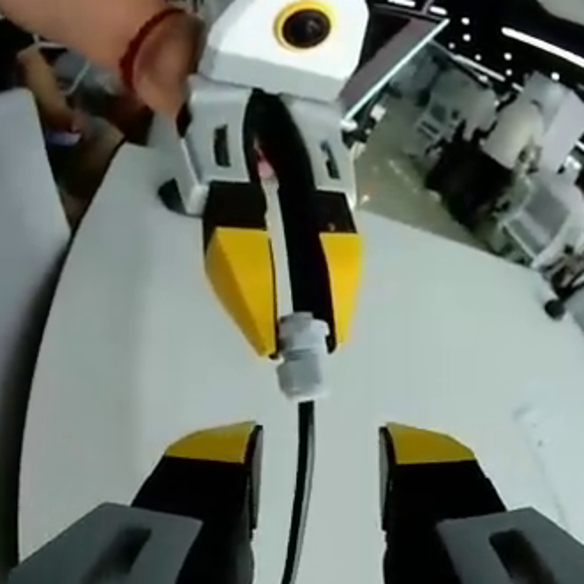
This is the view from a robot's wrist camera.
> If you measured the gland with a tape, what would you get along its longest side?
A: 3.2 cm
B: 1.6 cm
A
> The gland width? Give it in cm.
1.7 cm.
